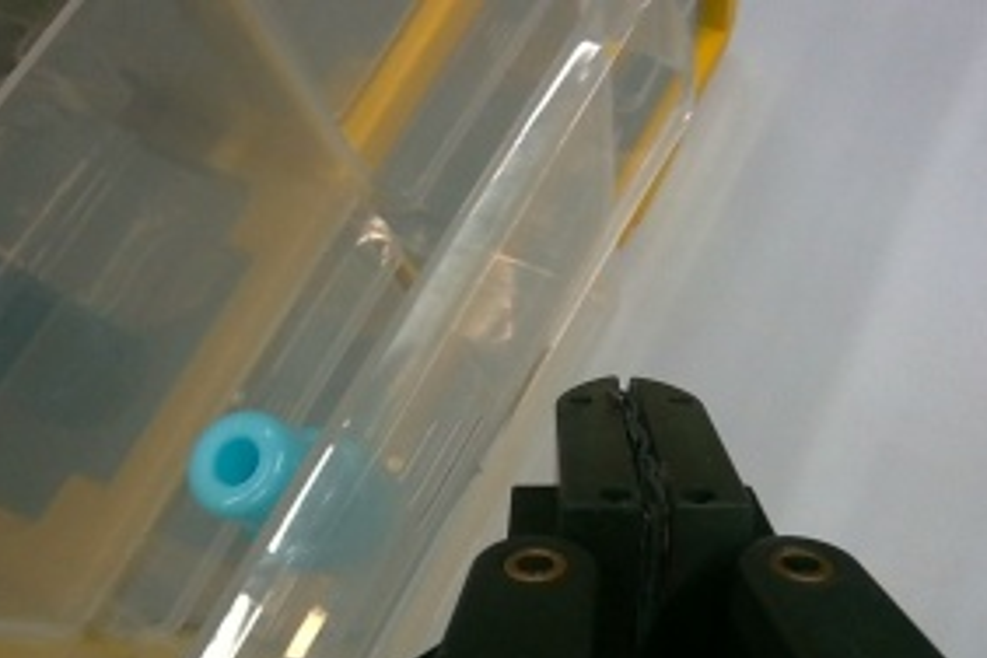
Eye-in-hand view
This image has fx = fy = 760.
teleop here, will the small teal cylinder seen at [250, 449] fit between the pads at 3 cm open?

Yes.

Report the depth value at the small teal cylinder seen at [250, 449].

Roughly 124 mm.

